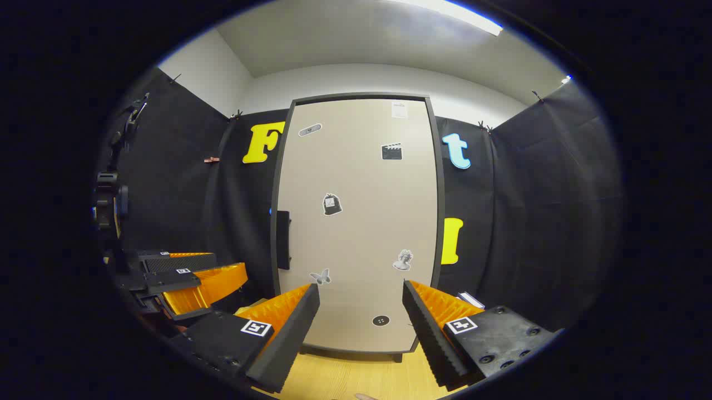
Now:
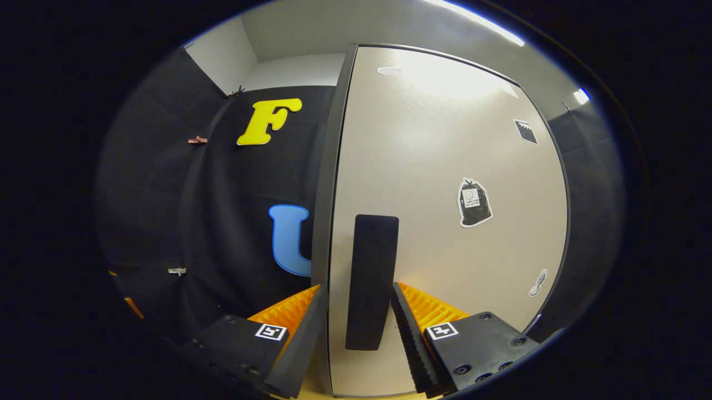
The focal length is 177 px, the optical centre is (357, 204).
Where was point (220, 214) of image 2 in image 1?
[235, 214]
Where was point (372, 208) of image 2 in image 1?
[289, 208]
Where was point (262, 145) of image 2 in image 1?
[261, 162]
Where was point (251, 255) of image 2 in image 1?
[258, 242]
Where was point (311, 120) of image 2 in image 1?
hidden
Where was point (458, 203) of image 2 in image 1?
[323, 205]
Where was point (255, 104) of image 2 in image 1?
[252, 128]
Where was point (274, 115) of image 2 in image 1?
[268, 137]
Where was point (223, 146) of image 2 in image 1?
[232, 163]
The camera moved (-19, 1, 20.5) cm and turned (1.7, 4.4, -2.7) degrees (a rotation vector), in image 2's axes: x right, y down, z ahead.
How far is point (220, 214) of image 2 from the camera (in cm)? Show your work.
Match in image 1: (235, 214)
Lens distortion: too large to triangulate
Depth by eye ≈ 52.6 cm
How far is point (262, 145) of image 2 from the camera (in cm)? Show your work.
Match in image 1: (261, 162)
Lens distortion: too large to triangulate
Depth by eye ≈ 59.7 cm
